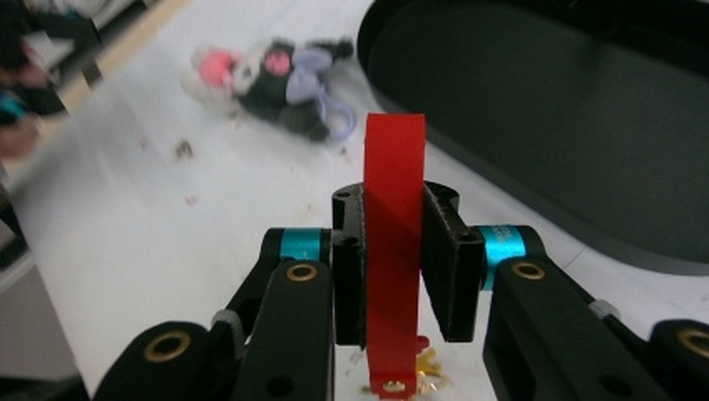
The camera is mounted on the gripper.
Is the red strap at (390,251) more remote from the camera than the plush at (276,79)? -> no
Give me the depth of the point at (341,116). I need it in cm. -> Depth: 29.2 cm.
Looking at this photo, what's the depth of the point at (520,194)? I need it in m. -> Its depth is about 0.215 m.
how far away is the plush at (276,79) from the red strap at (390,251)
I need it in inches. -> It's about 8.3 in.
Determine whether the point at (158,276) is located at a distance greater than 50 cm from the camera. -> no
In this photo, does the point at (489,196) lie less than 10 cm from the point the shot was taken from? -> no
